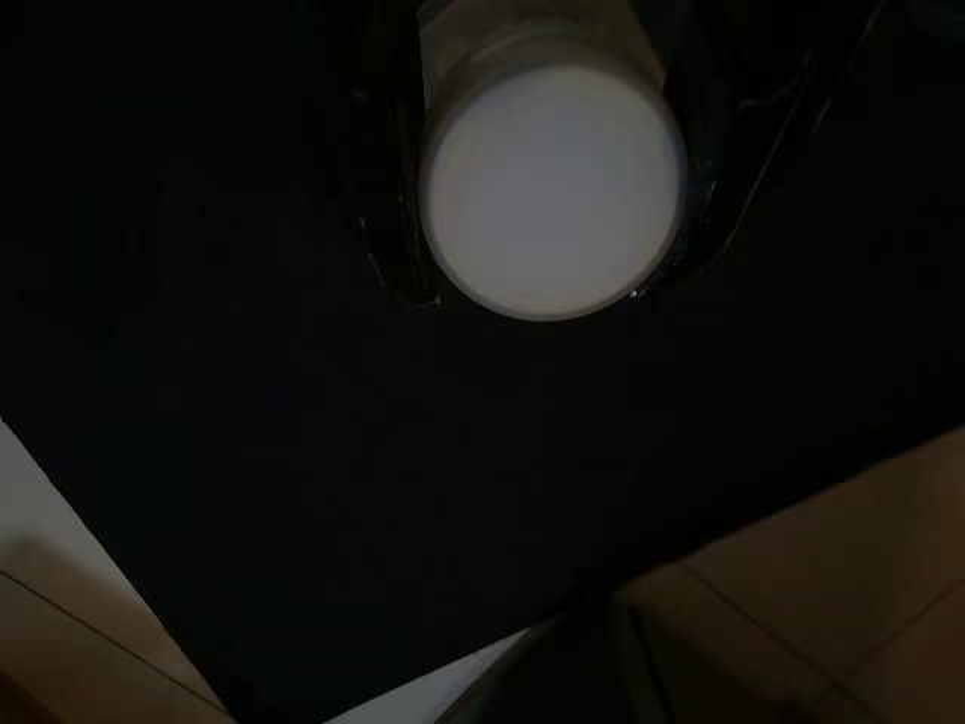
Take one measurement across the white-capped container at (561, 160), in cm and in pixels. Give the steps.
True size: about 3.3 cm
Endpoints: (421, 160), (686, 160)
Apparent size = 686 - 421 = 265 px
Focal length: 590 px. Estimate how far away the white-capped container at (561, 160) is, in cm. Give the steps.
Distance from the camera = focal length * true size / apparent size = 590 * 3.3 / 265 = 7.3 cm
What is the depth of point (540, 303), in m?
0.082
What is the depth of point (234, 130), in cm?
63.0
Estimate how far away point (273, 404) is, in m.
0.712
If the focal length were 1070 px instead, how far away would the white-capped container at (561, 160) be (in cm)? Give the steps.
Distance from the camera = focal length * true size / apparent size = 1070 * 3.3 / 265 = 13.3 cm
